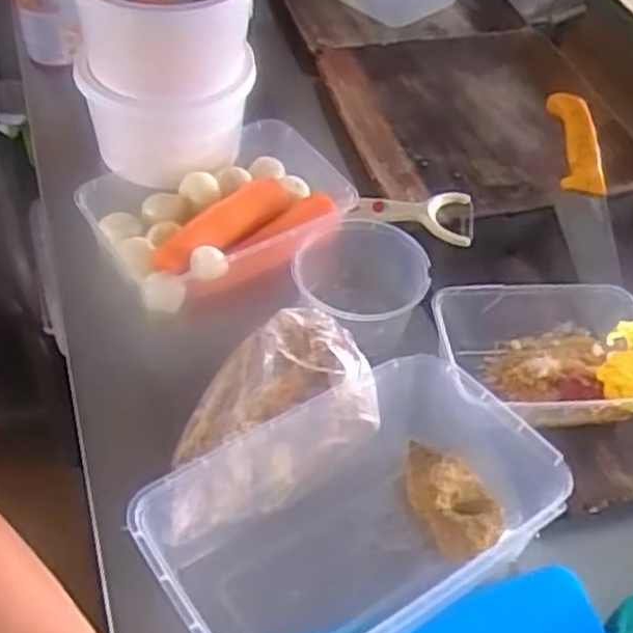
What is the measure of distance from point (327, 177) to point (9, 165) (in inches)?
28.78

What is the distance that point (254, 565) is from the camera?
556 mm

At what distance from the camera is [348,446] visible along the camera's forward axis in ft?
1.986

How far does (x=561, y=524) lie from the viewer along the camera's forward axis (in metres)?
0.605

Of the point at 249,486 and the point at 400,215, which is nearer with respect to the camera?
the point at 249,486

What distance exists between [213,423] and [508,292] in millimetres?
268

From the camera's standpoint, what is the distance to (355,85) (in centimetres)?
94.4

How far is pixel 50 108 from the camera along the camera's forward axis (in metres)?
0.909

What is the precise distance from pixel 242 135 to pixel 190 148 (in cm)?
8.1

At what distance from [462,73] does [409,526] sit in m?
0.601

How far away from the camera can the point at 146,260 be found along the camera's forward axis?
2.276 ft

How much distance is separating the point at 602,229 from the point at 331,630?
46.1 centimetres

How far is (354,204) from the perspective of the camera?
29.72 inches

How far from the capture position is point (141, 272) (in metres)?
0.673

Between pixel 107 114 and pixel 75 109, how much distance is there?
16.3cm

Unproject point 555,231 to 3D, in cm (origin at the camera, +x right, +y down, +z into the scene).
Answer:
(23.5, -8.3, 79.9)

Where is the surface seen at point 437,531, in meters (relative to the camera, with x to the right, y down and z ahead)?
(0.083, 0.148, 0.561)

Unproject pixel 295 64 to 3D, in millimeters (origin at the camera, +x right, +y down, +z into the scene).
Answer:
(-26, -305, 967)

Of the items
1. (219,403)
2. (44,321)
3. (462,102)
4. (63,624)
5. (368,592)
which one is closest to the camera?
(63,624)

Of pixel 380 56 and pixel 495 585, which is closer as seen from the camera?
pixel 495 585

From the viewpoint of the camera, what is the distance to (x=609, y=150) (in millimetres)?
919

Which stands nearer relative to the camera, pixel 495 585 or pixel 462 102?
pixel 495 585

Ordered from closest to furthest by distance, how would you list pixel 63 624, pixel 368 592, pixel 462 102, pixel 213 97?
pixel 63 624
pixel 368 592
pixel 213 97
pixel 462 102
